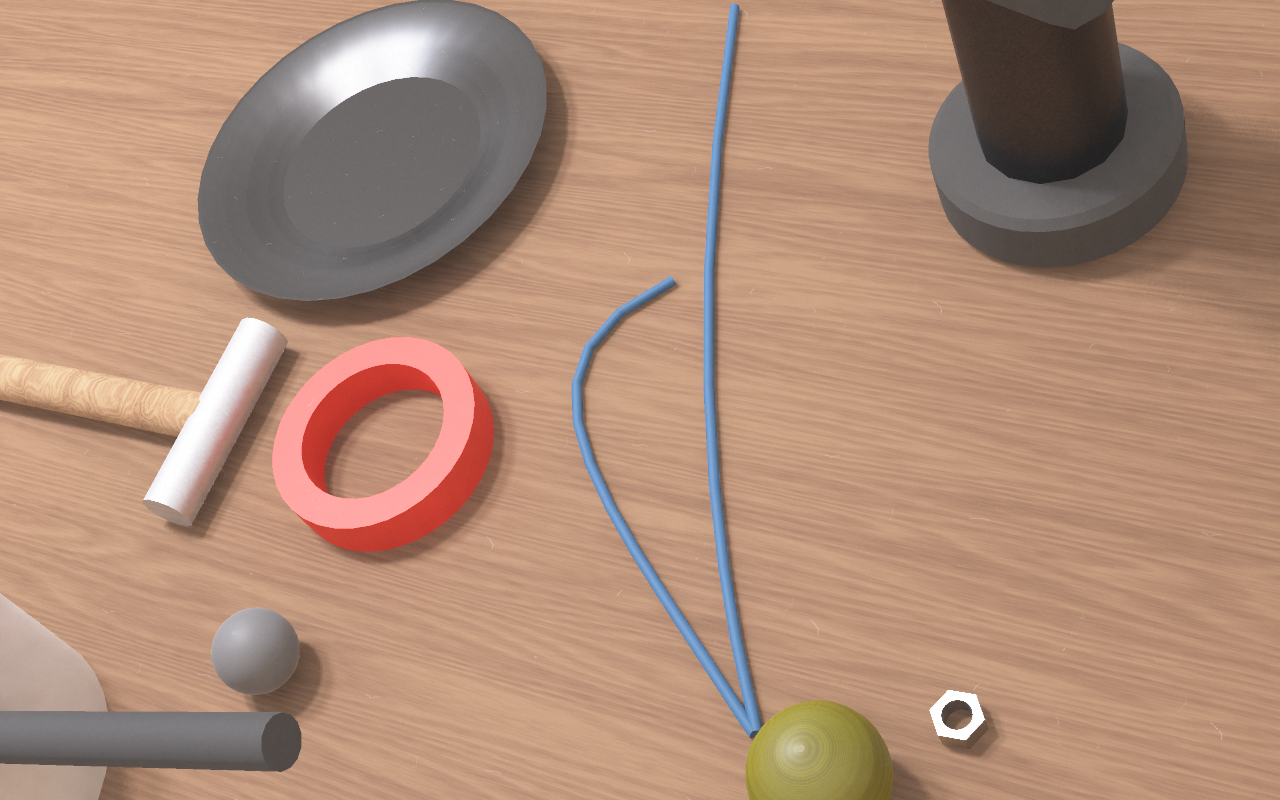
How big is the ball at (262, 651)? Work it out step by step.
Actual size: about 3.9 cm
Endpoints: (211, 651), (299, 651)
Size in pixels = 299 - 211 = 88 px
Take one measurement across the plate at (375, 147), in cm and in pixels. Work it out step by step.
Actual size: about 21.1 cm
Endpoints: (215, 259), (529, 40)
Size in pixels = sqrt((529 - 215)^2 + (259 - 40)^2) = 383 px
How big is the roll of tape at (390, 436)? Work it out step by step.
Actual size: about 10.6 cm
Endpoints: (305, 522), (462, 365)
Size in pixels = sqrt((462 - 305)^2 + (522 - 365)^2) = 222 px
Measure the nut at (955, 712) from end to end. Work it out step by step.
Actual size: about 2.4 cm
Endpoints: (948, 690), (969, 748)
Size in pixels = sqrt((969 - 948)^2 + (748 - 690)^2) = 62 px
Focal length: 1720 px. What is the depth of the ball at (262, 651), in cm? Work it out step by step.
Distance from the camera = focal length * actual size / size in pixels = 1720 * 3.9 / 88 = 76.2 cm
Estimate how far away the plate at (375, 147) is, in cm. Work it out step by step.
Distance from the camera = focal length * actual size / size in pixels = 1720 * 21.1 / 383 = 94.8 cm
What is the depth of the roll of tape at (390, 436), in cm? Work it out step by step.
Distance from the camera = focal length * actual size / size in pixels = 1720 * 10.6 / 222 = 82.1 cm
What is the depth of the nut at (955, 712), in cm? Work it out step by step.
Distance from the camera = focal length * actual size / size in pixels = 1720 * 2.4 / 62 = 66.6 cm
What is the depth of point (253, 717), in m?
0.647
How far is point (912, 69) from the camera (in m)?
0.876
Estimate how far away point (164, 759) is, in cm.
66.6
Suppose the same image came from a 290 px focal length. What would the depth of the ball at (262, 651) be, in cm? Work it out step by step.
Distance from the camera = focal length * actual size / size in pixels = 290 * 3.9 / 88 = 12.9 cm
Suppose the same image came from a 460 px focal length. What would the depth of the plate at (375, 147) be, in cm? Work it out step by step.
Distance from the camera = focal length * actual size / size in pixels = 460 * 21.1 / 383 = 25.3 cm
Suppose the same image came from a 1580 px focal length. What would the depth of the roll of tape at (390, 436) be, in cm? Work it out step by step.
Distance from the camera = focal length * actual size / size in pixels = 1580 * 10.6 / 222 = 75.4 cm
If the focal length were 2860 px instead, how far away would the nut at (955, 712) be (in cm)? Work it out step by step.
Distance from the camera = focal length * actual size / size in pixels = 2860 * 2.4 / 62 = 110.7 cm
